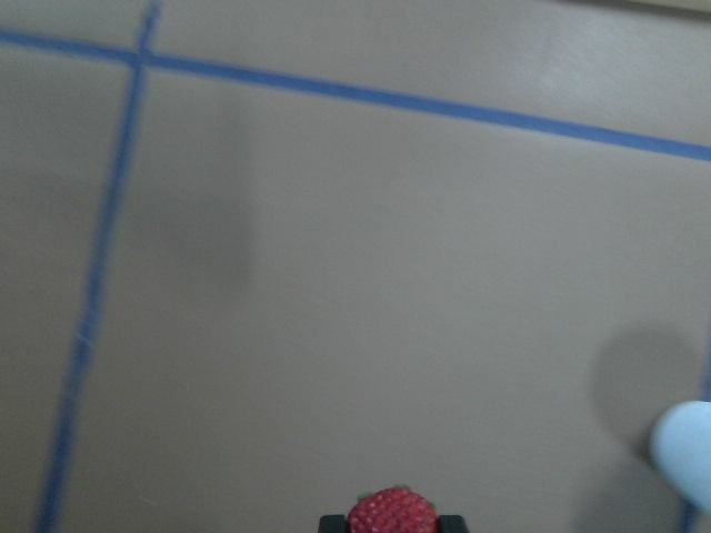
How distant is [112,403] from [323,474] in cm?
13.9

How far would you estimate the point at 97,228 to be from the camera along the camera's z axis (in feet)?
1.059

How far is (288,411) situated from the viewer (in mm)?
327

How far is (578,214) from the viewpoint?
0.341m

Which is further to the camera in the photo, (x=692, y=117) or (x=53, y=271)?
(x=692, y=117)

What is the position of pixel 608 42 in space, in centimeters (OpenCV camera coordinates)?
(16.9, -15.2, 34.6)

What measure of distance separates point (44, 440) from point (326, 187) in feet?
0.770

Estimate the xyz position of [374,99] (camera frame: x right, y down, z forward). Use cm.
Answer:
(1.2, -11.1, 33.6)

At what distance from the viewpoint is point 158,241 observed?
1.066 ft

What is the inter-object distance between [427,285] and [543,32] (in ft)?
0.610

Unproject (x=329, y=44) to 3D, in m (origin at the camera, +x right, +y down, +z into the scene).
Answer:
(-0.017, -0.146, 0.335)

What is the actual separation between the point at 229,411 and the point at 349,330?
0.091 m

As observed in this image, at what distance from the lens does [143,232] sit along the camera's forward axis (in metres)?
0.325

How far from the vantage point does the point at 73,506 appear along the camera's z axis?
0.317 m

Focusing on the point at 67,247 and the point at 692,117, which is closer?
the point at 67,247

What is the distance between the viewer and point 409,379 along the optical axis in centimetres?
33.2

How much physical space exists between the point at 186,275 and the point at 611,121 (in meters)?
0.296

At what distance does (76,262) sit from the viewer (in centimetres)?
32.2

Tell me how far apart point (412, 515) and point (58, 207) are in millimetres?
288

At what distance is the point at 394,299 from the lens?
33.3 cm
